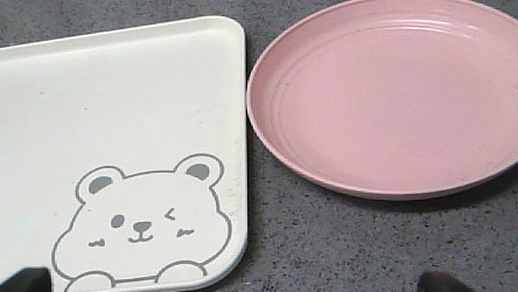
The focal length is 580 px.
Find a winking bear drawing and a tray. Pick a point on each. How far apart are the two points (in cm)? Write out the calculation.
Winking bear drawing: pixel (156, 226), depth ≈ 37.4 cm
Tray: pixel (83, 157), depth ≈ 43.2 cm
Offset in the image plane ≈ 7.8 cm
Depth offset = 43.2 − 37.4 = 5.8 cm
Straight-line distance = √(offset in the image plane² + depth offset²) = √(7.8² + 5.8²) = 9.7 cm
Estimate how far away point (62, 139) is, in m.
0.450
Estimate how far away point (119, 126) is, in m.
0.447
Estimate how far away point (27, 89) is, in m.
0.504
